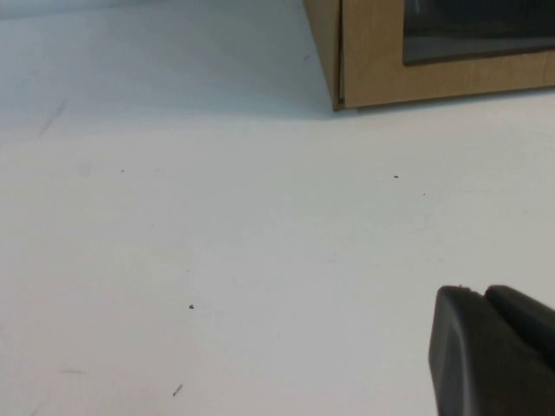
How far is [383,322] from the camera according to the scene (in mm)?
275

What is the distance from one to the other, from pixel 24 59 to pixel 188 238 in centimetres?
37.0

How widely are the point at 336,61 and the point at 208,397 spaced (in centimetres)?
27.3

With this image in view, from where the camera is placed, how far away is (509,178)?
353mm

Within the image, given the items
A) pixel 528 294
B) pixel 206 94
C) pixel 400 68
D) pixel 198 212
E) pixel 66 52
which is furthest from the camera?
pixel 66 52

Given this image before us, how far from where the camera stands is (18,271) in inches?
12.97

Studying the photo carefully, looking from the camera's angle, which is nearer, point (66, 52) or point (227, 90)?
point (227, 90)

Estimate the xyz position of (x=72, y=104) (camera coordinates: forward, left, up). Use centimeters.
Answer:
(48.8, 18.5, 10.0)

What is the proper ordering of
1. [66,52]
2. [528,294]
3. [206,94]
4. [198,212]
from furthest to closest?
[66,52] > [206,94] > [198,212] > [528,294]

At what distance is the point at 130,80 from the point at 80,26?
177mm

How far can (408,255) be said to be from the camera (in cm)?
30.9

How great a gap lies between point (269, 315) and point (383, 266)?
0.073 metres

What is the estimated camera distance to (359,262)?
30.9cm

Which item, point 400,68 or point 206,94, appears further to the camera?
point 206,94

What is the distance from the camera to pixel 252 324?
28.2 cm

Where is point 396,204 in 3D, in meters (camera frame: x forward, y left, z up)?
(0.344, -0.080, 0.005)

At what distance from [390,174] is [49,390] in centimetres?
24.7

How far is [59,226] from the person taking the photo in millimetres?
358

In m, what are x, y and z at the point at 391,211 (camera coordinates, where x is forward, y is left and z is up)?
(0.339, -0.076, 0.001)

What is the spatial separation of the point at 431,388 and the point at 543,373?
18.4 cm

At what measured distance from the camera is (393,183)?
36.0 centimetres

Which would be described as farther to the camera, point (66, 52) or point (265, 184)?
point (66, 52)

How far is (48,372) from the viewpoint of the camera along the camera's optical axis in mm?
273
